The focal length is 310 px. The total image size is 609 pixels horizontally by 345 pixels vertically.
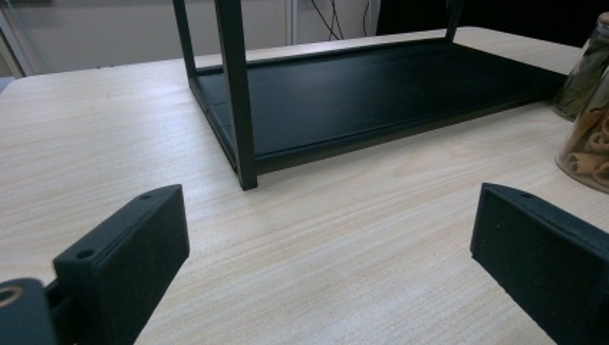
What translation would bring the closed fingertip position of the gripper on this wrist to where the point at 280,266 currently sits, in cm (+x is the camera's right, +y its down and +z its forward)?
(-2.0, 3.5, 2.8)

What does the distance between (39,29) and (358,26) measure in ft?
4.682

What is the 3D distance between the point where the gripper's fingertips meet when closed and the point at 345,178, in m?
0.087

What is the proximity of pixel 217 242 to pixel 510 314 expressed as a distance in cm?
13.1

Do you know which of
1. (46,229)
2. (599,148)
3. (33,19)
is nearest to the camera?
(46,229)

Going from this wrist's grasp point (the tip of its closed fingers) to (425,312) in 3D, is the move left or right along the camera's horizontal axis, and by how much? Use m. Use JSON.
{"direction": "right", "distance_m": 0.039}

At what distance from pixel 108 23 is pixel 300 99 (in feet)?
4.530

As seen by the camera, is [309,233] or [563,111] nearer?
[309,233]

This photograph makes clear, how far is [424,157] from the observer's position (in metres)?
0.224

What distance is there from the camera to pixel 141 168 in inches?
8.00

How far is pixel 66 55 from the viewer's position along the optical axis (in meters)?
1.257

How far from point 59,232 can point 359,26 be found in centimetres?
181.1

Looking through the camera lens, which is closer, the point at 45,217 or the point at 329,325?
the point at 329,325

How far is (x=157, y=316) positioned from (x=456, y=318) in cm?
11.7

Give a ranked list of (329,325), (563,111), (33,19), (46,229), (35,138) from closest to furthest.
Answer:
(329,325)
(46,229)
(35,138)
(563,111)
(33,19)

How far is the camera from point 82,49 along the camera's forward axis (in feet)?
4.174

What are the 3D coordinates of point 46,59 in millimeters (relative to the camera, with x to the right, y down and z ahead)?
(-1027, -452, 1234)

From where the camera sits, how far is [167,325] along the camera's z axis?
0.117 meters

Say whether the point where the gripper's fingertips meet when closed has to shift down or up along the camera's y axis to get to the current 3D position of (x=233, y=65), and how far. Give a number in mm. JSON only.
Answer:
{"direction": "up", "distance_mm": 57}

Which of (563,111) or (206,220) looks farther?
(563,111)

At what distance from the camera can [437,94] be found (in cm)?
30.2

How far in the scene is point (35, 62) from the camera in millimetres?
1223

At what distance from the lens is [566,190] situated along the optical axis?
0.645ft

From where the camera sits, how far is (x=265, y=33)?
1577 millimetres

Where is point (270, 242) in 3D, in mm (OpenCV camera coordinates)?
(-16, 34, 153)

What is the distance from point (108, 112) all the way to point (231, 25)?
201 mm

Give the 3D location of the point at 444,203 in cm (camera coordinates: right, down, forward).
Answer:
(8.2, 1.8, 18.2)
